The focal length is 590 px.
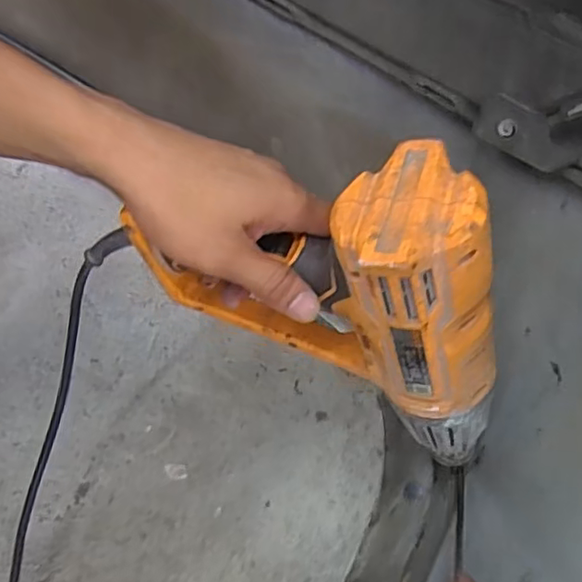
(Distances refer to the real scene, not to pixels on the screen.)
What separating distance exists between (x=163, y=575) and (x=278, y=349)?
22.2 centimetres

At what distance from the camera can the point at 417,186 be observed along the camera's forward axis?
0.896 feet

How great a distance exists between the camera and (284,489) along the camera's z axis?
0.521 meters

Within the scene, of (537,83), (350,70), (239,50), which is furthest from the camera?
(239,50)

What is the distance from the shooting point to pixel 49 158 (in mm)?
290

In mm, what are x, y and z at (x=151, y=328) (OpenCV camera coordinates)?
(-141, 38, 602)

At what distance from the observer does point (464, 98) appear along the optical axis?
37.8 centimetres

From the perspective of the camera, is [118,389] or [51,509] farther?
[118,389]

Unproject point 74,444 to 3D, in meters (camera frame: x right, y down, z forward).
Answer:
(-0.197, 0.140, 0.539)

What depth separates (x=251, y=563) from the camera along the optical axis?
490 mm

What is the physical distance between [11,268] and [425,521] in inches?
18.83

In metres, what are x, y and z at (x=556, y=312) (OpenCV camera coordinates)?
(0.170, 0.014, 0.381)

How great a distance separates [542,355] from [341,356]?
0.140 meters

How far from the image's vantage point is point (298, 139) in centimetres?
48.0

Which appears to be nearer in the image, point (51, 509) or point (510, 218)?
point (510, 218)

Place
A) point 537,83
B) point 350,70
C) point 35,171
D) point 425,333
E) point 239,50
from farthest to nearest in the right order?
point 35,171 → point 239,50 → point 350,70 → point 537,83 → point 425,333

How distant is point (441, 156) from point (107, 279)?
436 millimetres

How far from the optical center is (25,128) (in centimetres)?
28.1

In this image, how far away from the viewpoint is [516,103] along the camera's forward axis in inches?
13.65

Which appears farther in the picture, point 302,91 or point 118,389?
point 118,389

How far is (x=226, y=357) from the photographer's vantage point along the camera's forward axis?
23.22 inches

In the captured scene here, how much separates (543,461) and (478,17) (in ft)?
0.991
